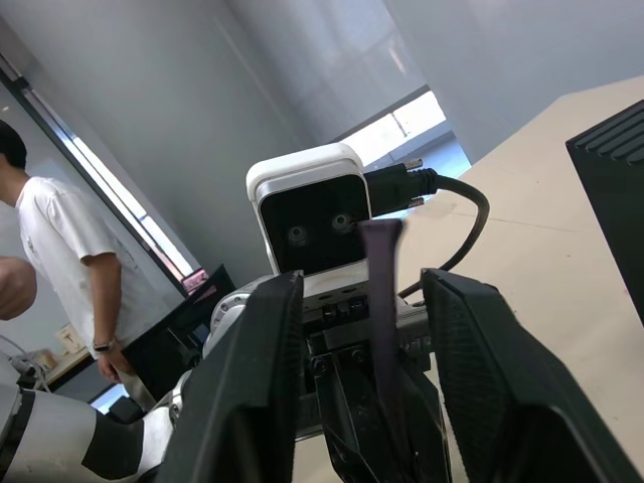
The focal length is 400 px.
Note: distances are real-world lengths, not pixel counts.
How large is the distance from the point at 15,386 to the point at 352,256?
32.8cm

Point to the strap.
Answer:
(382, 292)

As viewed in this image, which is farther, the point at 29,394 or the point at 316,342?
the point at 29,394

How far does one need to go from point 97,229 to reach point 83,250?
0.244 feet

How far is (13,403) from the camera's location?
0.31 meters

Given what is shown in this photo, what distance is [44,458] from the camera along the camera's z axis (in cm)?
30.4

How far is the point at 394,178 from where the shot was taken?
175 mm

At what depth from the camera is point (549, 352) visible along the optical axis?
64 millimetres

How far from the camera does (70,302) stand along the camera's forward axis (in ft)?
3.98

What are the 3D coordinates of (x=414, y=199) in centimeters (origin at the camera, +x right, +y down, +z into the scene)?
(4.0, -1.9, 18.0)

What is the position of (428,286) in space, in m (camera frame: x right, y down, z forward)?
(0.025, 0.011, 0.096)

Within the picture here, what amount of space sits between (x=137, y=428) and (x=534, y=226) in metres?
0.48

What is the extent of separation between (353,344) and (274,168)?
2.94 inches

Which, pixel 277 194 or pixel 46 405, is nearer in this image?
pixel 277 194

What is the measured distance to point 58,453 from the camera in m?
0.31

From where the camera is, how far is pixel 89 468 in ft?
1.07

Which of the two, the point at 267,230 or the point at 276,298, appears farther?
the point at 267,230

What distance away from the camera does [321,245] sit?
0.542 ft

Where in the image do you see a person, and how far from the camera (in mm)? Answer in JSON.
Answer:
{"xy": [60, 242], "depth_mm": 1159}
